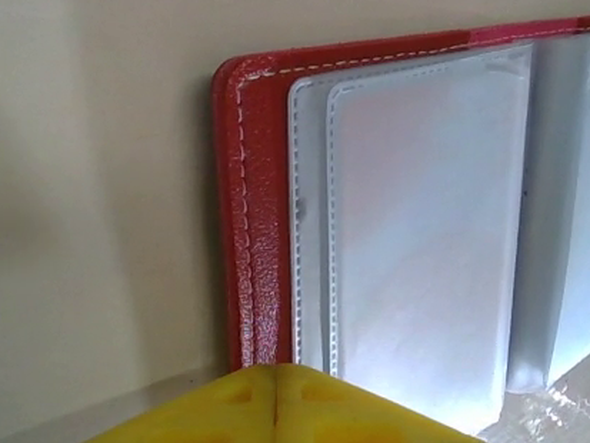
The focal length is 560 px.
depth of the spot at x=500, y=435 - 18.1 cm
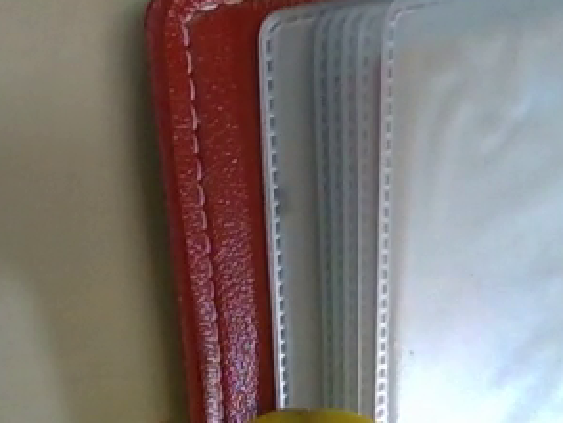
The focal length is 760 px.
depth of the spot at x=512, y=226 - 10.4 cm
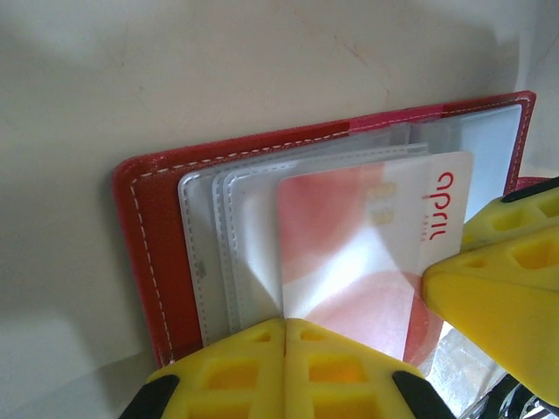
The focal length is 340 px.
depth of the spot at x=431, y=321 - 12.4 cm
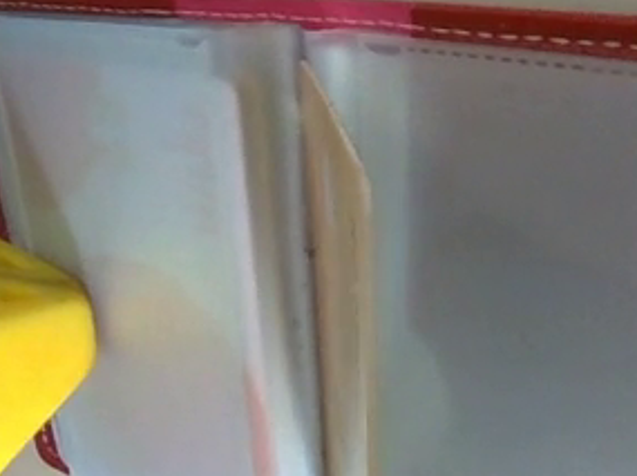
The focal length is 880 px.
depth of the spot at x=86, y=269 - 14.8 cm
